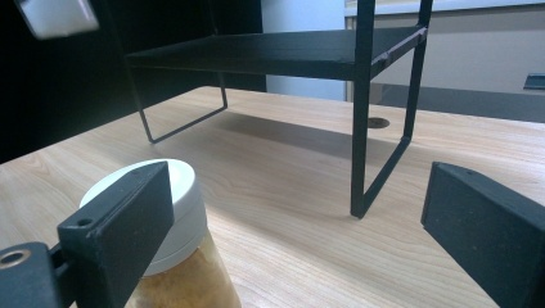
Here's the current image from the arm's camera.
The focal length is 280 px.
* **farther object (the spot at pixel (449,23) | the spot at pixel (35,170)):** the spot at pixel (449,23)
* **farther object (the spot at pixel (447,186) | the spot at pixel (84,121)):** the spot at pixel (84,121)
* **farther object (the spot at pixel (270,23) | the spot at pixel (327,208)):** the spot at pixel (270,23)
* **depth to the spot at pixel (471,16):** 126.6 centimetres
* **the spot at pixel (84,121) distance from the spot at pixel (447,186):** 123.1 centimetres
